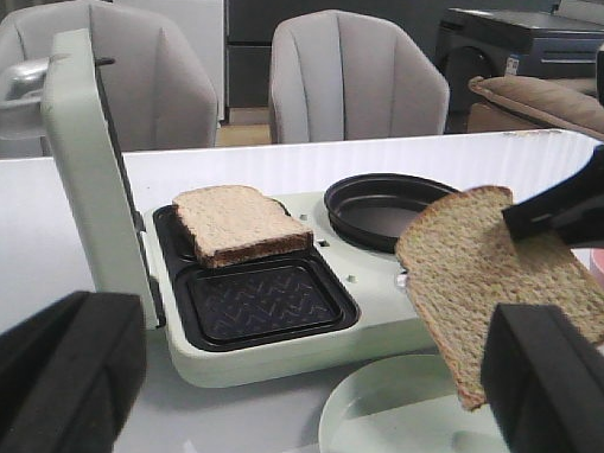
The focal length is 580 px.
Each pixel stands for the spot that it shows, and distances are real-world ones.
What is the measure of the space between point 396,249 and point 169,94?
0.99 metres

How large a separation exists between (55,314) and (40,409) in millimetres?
19

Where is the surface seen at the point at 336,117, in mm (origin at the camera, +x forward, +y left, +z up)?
(1476, -88, 277)

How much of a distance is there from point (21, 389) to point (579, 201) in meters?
0.34

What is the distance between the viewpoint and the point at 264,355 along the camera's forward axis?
1.364 feet

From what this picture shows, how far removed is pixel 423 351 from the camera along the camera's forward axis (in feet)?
1.60

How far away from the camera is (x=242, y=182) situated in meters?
0.83

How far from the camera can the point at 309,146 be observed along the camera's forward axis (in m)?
0.99

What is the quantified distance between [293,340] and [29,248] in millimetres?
359

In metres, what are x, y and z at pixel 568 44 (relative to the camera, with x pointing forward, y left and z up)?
(2.123, -0.989, 0.675)

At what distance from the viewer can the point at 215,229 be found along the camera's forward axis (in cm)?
53.3

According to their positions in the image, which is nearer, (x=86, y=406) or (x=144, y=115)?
(x=86, y=406)

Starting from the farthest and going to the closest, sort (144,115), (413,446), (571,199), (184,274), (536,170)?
(144,115) > (536,170) > (184,274) > (413,446) > (571,199)

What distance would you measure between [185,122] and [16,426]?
125.2 centimetres

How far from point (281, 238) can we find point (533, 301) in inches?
9.14

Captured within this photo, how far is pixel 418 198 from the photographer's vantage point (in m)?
0.67

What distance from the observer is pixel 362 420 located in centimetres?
42.9

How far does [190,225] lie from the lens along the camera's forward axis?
1.770 feet

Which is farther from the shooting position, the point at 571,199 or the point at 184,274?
the point at 184,274

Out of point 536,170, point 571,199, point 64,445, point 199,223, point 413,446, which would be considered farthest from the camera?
point 536,170

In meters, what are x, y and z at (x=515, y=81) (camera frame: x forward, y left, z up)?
(1.888, -0.702, 0.478)

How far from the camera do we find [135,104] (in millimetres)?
1300

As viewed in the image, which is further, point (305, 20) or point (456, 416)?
point (305, 20)
